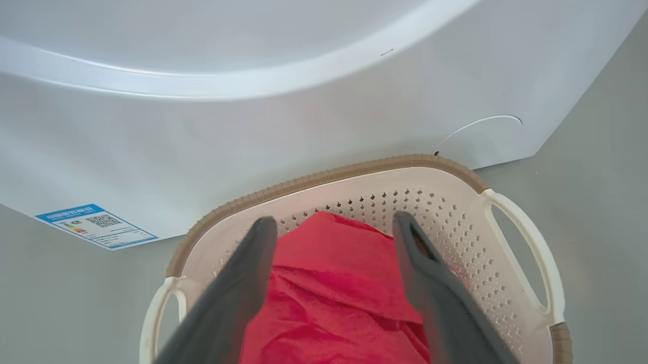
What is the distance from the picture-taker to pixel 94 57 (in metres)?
0.188

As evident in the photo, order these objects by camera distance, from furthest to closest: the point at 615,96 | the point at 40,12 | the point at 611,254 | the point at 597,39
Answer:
the point at 615,96 > the point at 611,254 > the point at 597,39 > the point at 40,12

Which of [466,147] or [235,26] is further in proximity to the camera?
[466,147]

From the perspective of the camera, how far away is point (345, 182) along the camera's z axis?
11.15 inches

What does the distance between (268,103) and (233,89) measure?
0.087ft

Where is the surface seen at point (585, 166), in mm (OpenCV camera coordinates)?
(353, -20, 371)

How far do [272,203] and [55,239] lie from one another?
1.263ft

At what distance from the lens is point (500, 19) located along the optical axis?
198mm

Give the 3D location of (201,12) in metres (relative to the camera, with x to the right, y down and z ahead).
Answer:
(-0.075, -0.104, 0.180)

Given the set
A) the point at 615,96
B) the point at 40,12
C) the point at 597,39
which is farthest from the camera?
the point at 615,96

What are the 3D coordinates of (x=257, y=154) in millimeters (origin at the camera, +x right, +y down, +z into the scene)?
(-61, -25, 279)

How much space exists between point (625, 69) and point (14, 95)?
75.8 cm

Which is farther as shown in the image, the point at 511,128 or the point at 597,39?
the point at 511,128

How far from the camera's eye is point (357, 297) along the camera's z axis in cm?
22.0

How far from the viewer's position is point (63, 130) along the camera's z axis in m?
0.212

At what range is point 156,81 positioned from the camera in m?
0.205

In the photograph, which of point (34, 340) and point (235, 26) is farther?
point (34, 340)

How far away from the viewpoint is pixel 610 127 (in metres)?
0.394

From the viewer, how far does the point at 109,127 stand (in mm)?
218

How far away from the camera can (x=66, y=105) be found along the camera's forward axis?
195 millimetres

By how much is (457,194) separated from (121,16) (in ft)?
0.933

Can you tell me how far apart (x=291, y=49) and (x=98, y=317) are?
0.404 m

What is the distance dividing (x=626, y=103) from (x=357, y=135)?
461 mm
